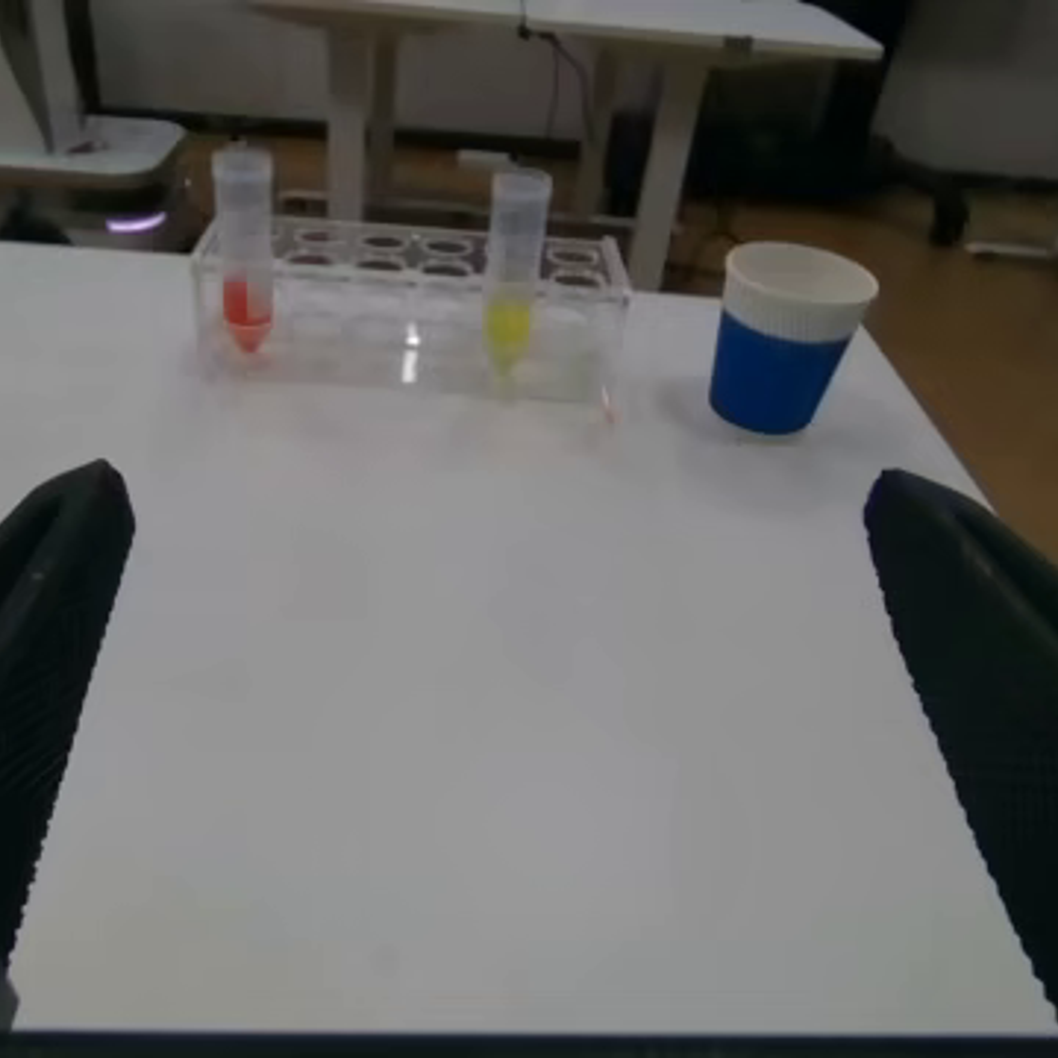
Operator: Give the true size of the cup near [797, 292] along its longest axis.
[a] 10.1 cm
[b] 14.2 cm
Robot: a
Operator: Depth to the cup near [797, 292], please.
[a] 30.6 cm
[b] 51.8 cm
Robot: b
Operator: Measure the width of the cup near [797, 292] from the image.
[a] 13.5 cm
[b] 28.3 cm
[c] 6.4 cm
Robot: c
